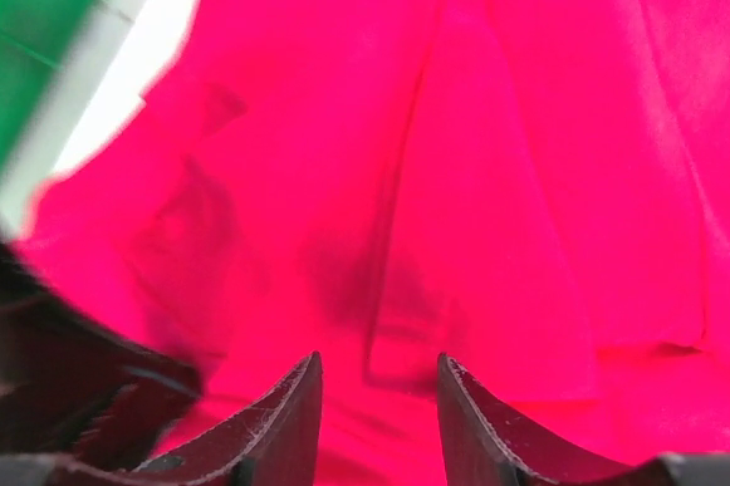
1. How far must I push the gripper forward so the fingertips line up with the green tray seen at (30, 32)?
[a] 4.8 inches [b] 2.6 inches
[a]
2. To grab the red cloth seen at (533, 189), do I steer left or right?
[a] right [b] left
[a]
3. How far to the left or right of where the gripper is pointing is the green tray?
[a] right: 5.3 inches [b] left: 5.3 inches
[b]
